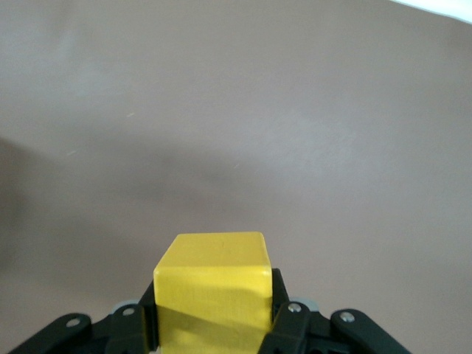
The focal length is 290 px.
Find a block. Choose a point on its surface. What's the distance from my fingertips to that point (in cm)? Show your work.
Where the fingertips would meet: pixel (219, 282), depth ≈ 16.4 cm
Block: pixel (214, 276), depth ≈ 12.0 cm
Ahead = object depth − fingertip depth = 12.0 − 16.4 = -4.4 cm
Right of the fingertips ≈ 0.1 cm
Down from the fingertips ≈ -1.8 cm
Distance = √(ahead² + right² + down²) = √((-4.4)² + 0.1² + (-1.8)²) = 4.8 cm
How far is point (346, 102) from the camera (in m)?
0.495
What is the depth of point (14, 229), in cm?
54.6
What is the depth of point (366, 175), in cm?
50.5
